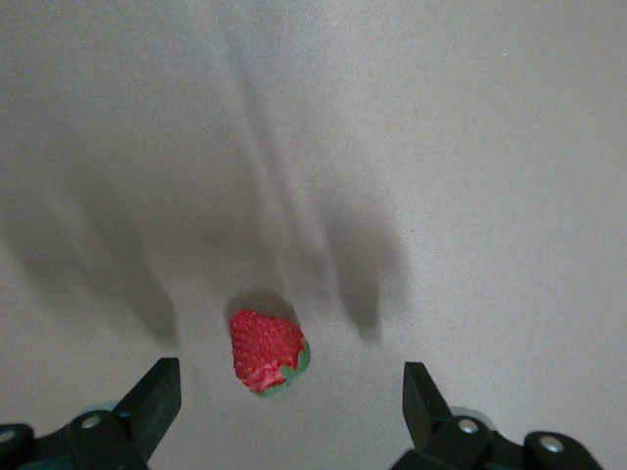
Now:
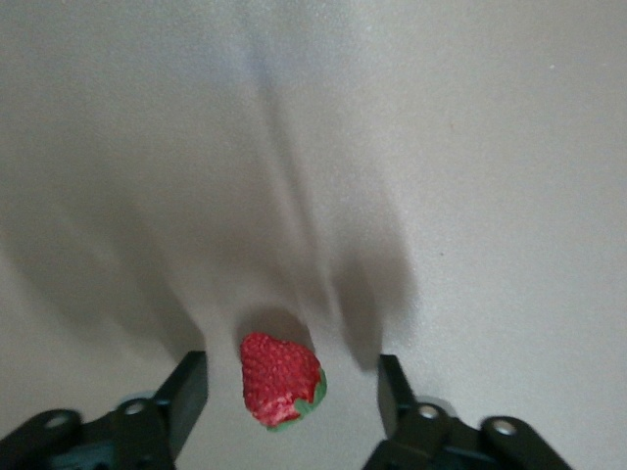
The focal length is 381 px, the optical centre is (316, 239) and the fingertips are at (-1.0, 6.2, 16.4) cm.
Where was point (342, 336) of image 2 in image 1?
[326, 311]
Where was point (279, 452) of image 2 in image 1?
[270, 421]
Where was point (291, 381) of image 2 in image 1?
[277, 350]
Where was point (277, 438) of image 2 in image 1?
[268, 407]
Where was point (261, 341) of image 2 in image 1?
[248, 316]
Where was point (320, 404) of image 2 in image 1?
[305, 371]
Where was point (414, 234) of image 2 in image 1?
[387, 213]
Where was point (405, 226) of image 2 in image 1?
[378, 206]
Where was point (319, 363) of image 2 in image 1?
[303, 334]
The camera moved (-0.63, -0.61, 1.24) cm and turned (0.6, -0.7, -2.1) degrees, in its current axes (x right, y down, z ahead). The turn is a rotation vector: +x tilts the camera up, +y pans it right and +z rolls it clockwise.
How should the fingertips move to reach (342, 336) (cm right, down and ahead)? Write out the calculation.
Same point in image 1: (326, 311)
Lens distortion: small
Corrected for the turn = (326, 311) rotated by (-0.6, 0.7, 2.1) degrees = (328, 316)
Disparity in y = 316 - 336 = -20 px
Pixels from centre = 316 - 239 = 77 px
Depth = (focal length · move down - pixels from centre · move ahead) / disparity = (381 · (-0.61) - 77 · 1.24) / (-20) = (-232.41 - 95.48) / (-20) = -327.89 / (-20) = 16.4 cm
Right of the camera = (x - centre x) · depth / focal length = (342 - 316) · 16.4 / 381 = 1.1 cm
Down from the camera = (y - centre y) · depth / focal length = (336 - 239) · 16.4 / 381 = 4.2 cm
From the fingertips = (right, down, depth) - fingertips = (1.1, 4.2, 16.4) - (-1.0, 6.2, 16.4) = (2.1, -2.0, 0.0) cm
If I closed now, would that point be between the fingertips? no
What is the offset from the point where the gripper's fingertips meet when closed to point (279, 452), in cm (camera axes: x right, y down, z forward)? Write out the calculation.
Same point in image 1: (270, 421)
Lens distortion: small
Corrected for the turn = (270, 421) rotated by (-0.6, 0.7, 2.1) degrees = (268, 424)
Disparity in y = 424 - 452 = -28 px
Pixels from centre = 424 - 239 = 185 px
Depth = (focal length · move down - pixels from centre · move ahead) / disparity = (381 · (-0.61) - 185 · 1.24) / (-28) = (-232.41 - 229.4) / (-28) = -461.81 / (-28) = 16.5 cm
Right of the camera ≈ -1.6 cm
Down from the camera ≈ 9.4 cm
From the fingertips = (right, down, depth) - fingertips = (-1.6, 9.4, 16.5) - (-1.0, 6.2, 16.4) = (-0.6, 3.2, 0.1) cm
If I closed now, would that point be between the fingertips? no
